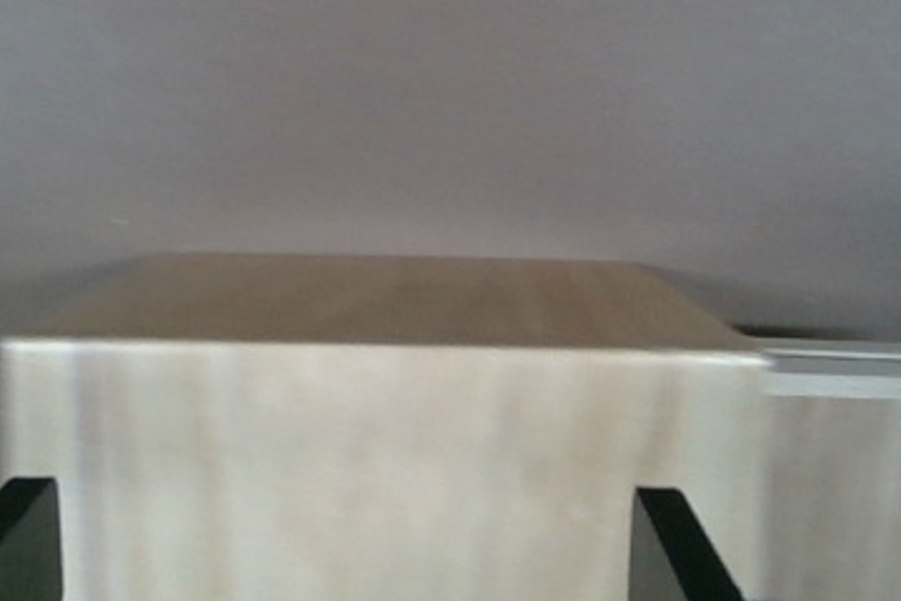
[request] Determine if the end effector, advanced 8.7 inches along its pointing direction, would still be short of the box @ (379, 494).
[reply] No.
[request] Is the gripper's aim off the box @ (379, 494) by no more than 1 inch?
[reply] No.
